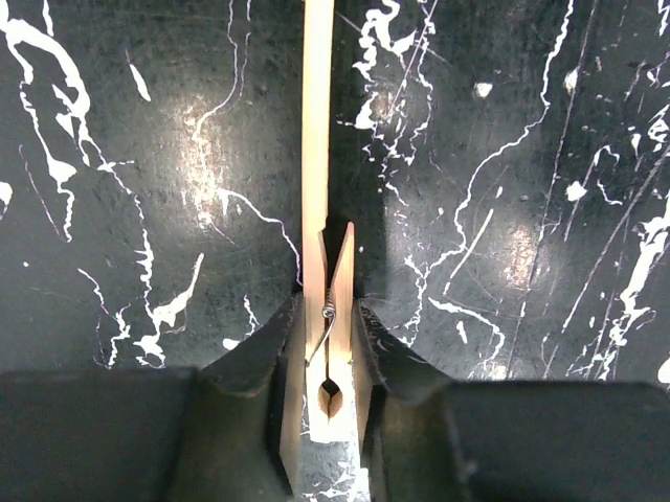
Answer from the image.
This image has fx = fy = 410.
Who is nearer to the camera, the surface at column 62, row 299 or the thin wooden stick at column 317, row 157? The thin wooden stick at column 317, row 157, it seems.
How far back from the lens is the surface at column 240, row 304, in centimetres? I'd estimate 15 centimetres.
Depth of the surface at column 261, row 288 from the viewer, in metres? Depth: 0.15 metres.
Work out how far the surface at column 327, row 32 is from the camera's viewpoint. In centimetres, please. Somewhere near 11 centimetres.
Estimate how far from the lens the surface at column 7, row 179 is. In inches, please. Approximately 5 inches.
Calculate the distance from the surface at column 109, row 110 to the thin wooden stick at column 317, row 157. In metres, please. approx 0.06 metres
